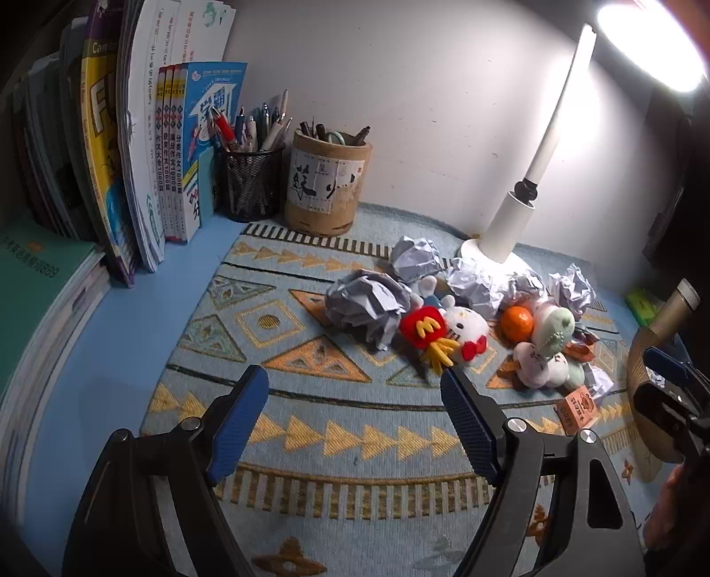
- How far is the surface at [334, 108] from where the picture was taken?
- 302 millimetres
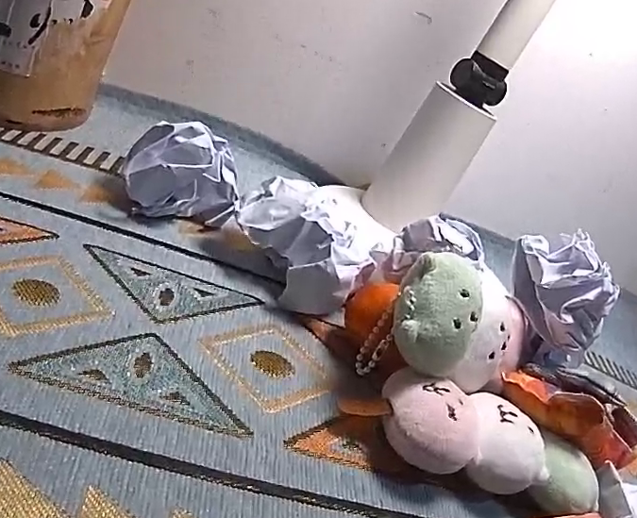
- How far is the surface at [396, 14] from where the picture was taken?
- 393 millimetres
